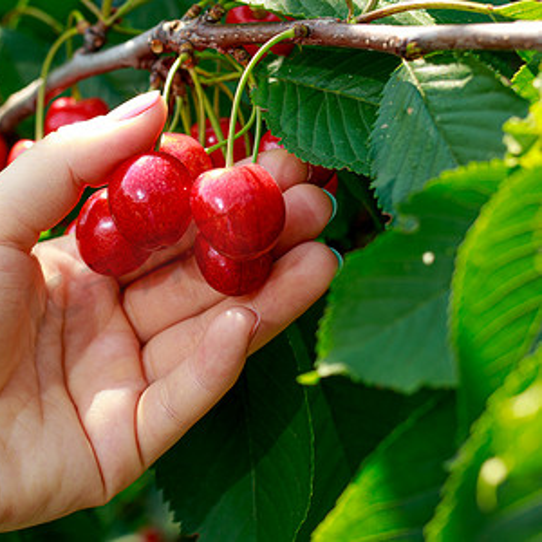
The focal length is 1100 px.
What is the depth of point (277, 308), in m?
0.285
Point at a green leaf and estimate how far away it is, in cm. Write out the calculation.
Pixel: (405, 289)
Opposite edges: (360, 380), (472, 165)
Apparent size = √((472 - 360)² + (380 - 165)²) = 242 px
True size ≈ 4.7 cm
Depth = focal length · true size / apparent size = 1100 · 4.7 / 242 = 21.4 cm
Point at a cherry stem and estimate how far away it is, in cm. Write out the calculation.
Pixel: (242, 85)
Opposite edges: (226, 167), (288, 29)
Apparent size = √((288 - 226)² + (167 - 29)²) = 151 px
True size ≈ 3.6 cm
Depth = focal length · true size / apparent size = 1100 · 3.6 / 151 = 26.2 cm
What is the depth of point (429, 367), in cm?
19.9
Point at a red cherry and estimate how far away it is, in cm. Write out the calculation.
Pixel: (150, 199)
Opposite edges: (149, 152), (154, 248)
Apparent size = √((154 - 149)² + (248 - 152)²) = 96 px
True size ≈ 2.3 cm
Depth = focal length · true size / apparent size = 1100 · 2.3 / 96 = 26.4 cm
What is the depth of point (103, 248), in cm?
28.0
